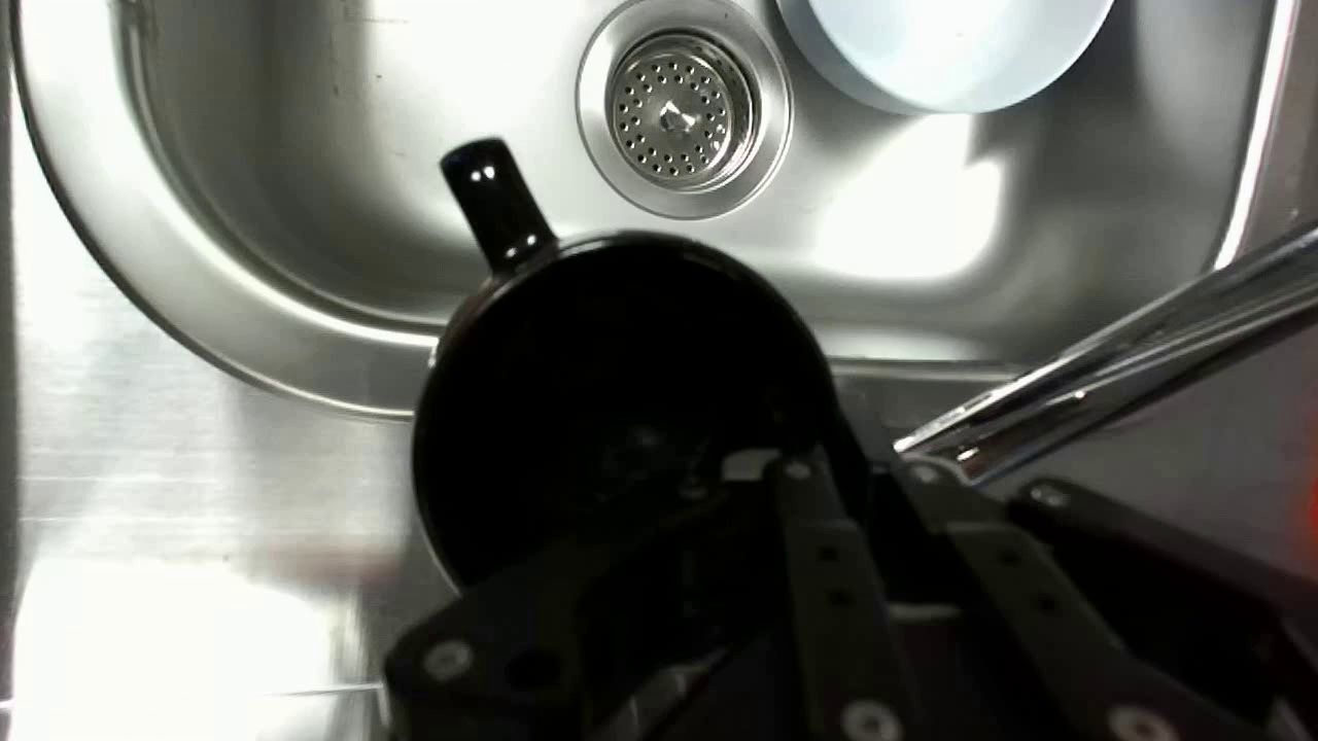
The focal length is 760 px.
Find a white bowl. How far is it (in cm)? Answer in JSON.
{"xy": [947, 51], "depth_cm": 43.0}
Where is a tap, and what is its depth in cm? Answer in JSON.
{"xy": [1113, 355], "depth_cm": 27.5}
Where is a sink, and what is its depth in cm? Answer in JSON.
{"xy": [206, 286], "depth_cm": 22.3}
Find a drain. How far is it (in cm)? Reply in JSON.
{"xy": [675, 112], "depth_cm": 41.8}
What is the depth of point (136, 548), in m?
0.314
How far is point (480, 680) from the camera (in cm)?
8.2
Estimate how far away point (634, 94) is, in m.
0.412
